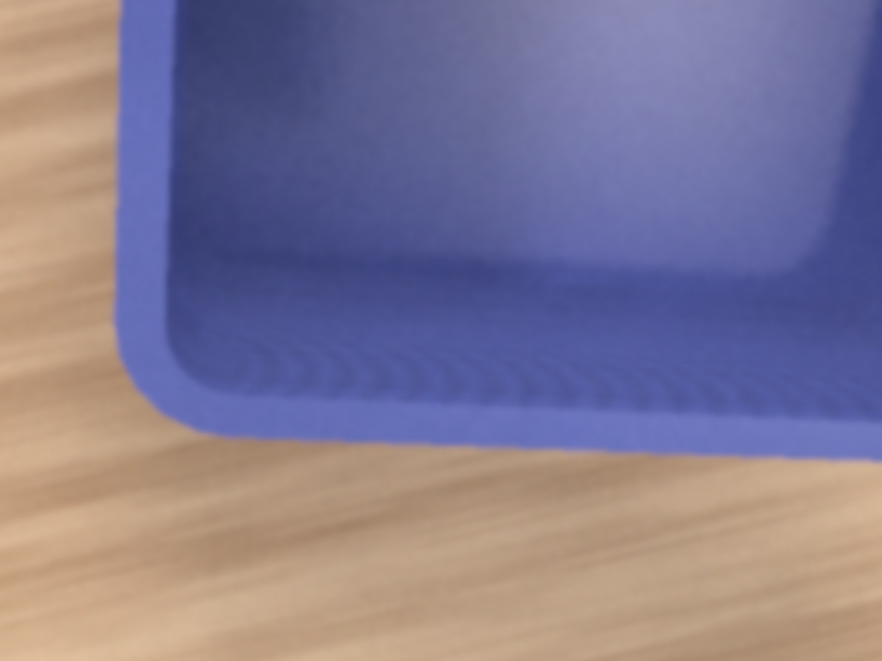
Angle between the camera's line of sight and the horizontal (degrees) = 67
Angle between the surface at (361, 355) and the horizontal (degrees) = 90
